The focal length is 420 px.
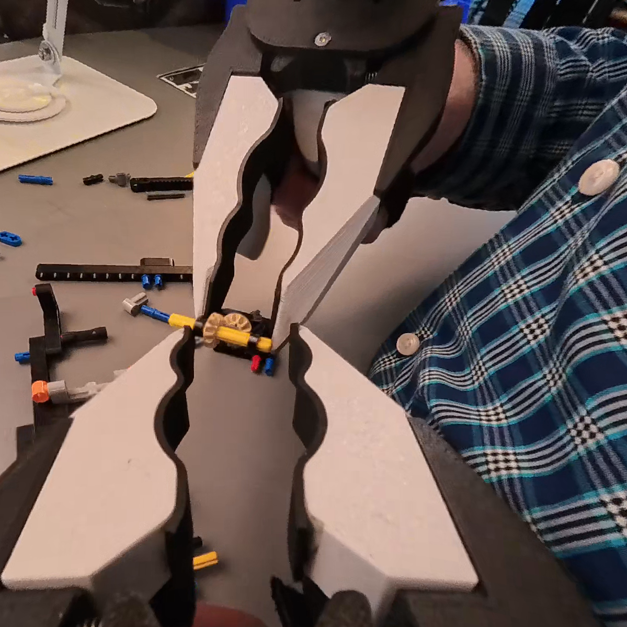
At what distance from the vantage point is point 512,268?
17.1cm

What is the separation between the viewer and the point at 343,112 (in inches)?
6.66

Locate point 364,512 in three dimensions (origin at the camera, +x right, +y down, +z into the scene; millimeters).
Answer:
(8, 35, 70)

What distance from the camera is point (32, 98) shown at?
0.379 m

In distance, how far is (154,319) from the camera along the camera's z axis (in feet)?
0.825

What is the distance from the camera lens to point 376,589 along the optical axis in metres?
0.059

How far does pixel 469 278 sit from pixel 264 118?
0.340 ft

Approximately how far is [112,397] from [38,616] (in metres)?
0.050

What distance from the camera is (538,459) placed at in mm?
118

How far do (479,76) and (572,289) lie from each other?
169mm

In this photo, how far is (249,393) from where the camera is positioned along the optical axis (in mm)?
233

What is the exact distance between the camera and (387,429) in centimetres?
9.2

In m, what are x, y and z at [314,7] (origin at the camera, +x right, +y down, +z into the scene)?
(-0.003, -0.112, 0.180)

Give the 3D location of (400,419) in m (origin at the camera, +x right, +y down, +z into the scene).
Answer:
(0.018, 0.025, 0.095)

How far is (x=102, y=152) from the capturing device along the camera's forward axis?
368 millimetres
